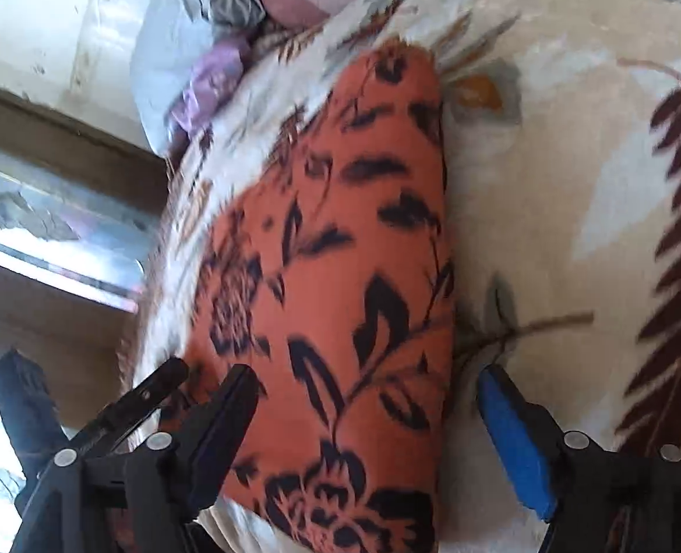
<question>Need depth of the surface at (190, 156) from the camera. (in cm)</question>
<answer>73.5 centimeters</answer>
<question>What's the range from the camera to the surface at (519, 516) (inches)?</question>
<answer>4.0 inches</answer>
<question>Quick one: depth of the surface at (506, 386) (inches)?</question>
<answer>3.7 inches</answer>
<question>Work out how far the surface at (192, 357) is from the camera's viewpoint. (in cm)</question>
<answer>26.1 centimeters</answer>
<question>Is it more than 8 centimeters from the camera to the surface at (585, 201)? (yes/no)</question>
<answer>yes</answer>
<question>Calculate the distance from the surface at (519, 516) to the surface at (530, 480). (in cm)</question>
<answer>6.0 centimeters</answer>
